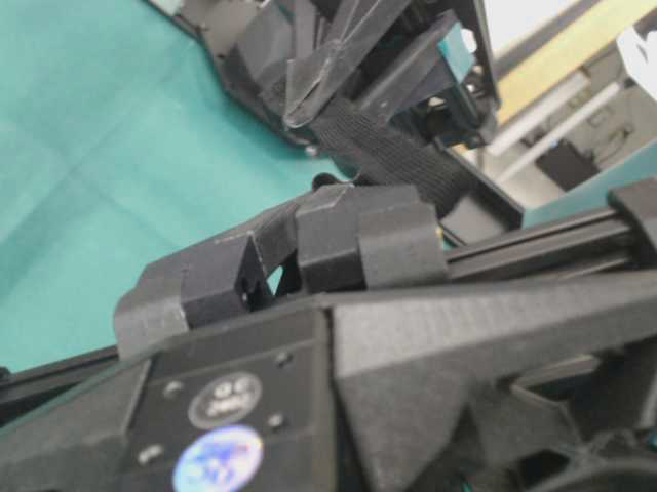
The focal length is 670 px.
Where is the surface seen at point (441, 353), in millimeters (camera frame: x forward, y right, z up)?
(89, 15, -13)

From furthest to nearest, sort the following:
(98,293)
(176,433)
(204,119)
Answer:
(204,119), (98,293), (176,433)

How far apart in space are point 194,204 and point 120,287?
0.394ft

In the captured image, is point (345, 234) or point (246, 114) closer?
point (345, 234)

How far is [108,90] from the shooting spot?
0.582 metres

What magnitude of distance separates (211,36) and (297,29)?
0.479 meters

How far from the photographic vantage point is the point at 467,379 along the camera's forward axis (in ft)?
0.290

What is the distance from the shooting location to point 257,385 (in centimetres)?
8.8

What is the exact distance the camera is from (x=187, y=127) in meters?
0.629

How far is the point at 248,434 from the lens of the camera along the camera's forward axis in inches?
3.18

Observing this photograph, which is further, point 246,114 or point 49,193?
point 246,114

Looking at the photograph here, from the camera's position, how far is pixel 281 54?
2.378 feet

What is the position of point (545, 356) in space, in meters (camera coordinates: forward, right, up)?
(0.089, 0.029, -0.013)

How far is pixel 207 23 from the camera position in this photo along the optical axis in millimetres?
730

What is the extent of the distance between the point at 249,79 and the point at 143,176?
21.7 cm

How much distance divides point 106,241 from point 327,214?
1.333 feet

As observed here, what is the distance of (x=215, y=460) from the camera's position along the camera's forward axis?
79 mm

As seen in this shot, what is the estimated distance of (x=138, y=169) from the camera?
22.15 inches

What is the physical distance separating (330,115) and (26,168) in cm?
32.1

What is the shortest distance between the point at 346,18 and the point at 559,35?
6.776 ft

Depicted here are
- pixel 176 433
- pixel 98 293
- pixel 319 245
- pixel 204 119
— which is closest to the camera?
pixel 176 433

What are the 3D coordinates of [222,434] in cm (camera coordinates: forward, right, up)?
(8.2, -1.3, -2.2)

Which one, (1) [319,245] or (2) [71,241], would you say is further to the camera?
(2) [71,241]
